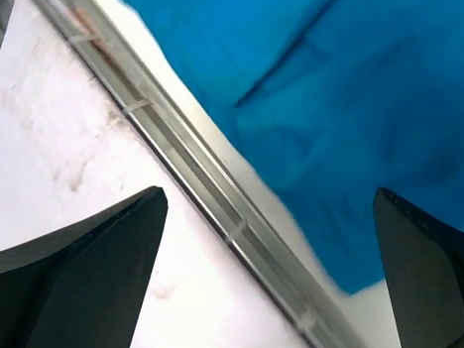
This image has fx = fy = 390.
How far forward until the jaws are level with the blue cloth at pixel x=409, y=53? Answer in a sentence.
Answer: The forward offset of the blue cloth at pixel x=409, y=53 from the gripper's fingertips along the gripper's axis is 4.1cm.
quick check: the blue cloth at pixel x=409, y=53 left or right of the tool tip
Answer in a sentence.
Answer: The side of the gripper that the blue cloth at pixel x=409, y=53 is on is the right.
